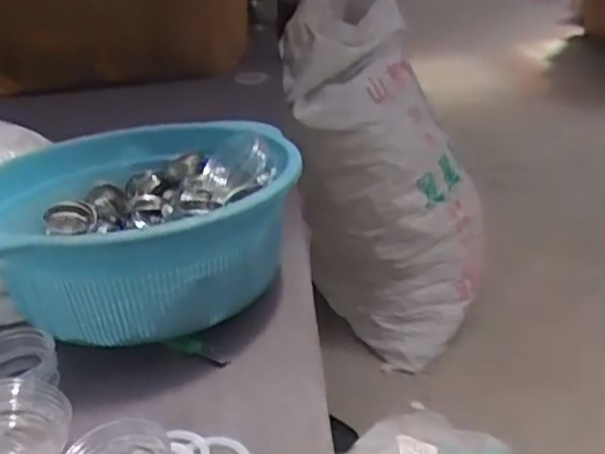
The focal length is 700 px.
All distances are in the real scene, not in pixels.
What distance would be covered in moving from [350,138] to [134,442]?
107.3cm

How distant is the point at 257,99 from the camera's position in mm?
1359

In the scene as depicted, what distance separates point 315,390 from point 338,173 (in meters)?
0.980

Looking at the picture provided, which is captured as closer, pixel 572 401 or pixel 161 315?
pixel 161 315

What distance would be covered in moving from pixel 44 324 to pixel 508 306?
1.372 metres

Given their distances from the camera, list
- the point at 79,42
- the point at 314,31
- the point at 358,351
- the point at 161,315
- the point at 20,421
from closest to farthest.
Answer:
the point at 20,421, the point at 161,315, the point at 79,42, the point at 314,31, the point at 358,351

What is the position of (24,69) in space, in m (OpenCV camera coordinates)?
(-0.518, -0.293, 1.318)

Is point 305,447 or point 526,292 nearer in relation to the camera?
point 305,447

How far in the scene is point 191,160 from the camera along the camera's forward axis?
0.700 meters

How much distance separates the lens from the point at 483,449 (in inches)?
40.31

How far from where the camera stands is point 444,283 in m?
1.642

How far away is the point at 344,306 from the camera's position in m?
1.681

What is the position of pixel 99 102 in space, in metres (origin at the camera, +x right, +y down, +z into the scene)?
(-0.388, -0.238, 1.346)

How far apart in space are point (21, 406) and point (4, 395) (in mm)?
15

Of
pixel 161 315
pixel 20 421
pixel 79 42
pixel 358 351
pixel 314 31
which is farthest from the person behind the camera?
pixel 358 351

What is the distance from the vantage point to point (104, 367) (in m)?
0.571

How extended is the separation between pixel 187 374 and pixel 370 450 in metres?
0.362

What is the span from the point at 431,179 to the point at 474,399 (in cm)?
48.3

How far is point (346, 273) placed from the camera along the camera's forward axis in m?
1.601

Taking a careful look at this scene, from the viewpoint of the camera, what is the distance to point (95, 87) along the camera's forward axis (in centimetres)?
132.4

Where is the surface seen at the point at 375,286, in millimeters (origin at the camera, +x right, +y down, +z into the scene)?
(167, 137, 1605)

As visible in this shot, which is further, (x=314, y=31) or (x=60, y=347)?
(x=314, y=31)

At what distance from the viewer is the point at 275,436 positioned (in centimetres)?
48.0
